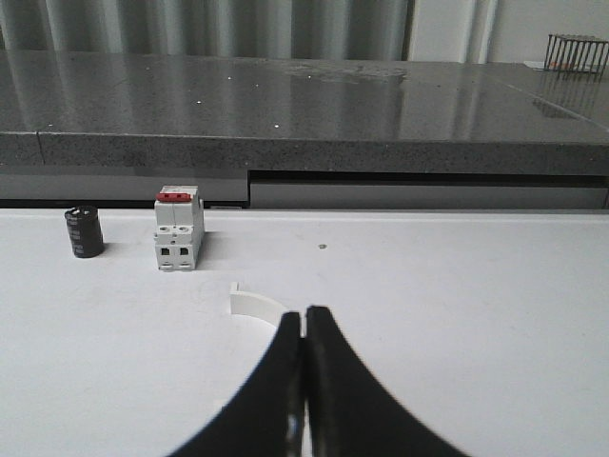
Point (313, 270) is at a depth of 0.470m.
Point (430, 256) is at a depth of 0.501m.
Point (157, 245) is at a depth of 0.447m.
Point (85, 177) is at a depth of 0.565m.
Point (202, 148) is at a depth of 0.539m.
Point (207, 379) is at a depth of 0.341m.
